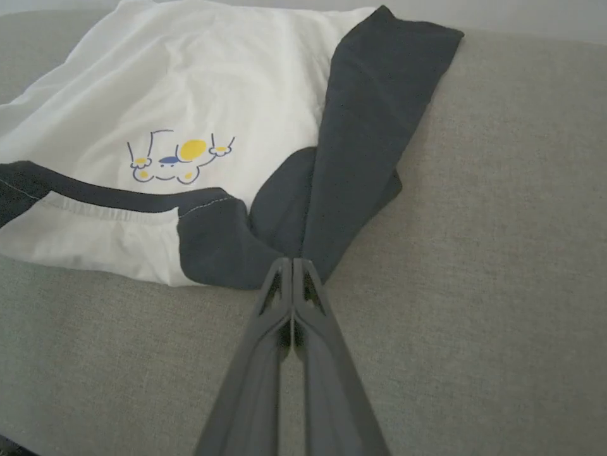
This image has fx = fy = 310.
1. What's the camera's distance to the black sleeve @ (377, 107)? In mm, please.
Around 261 millimeters.
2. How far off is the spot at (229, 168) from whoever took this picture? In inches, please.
9.8 inches from the camera.
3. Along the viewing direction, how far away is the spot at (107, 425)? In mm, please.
That's 205 millimeters.
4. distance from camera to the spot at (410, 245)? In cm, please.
About 21.7 centimeters from the camera.
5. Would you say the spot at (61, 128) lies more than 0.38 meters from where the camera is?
no
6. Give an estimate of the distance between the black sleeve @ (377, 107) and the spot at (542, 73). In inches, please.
Best guess: 7.2 inches.
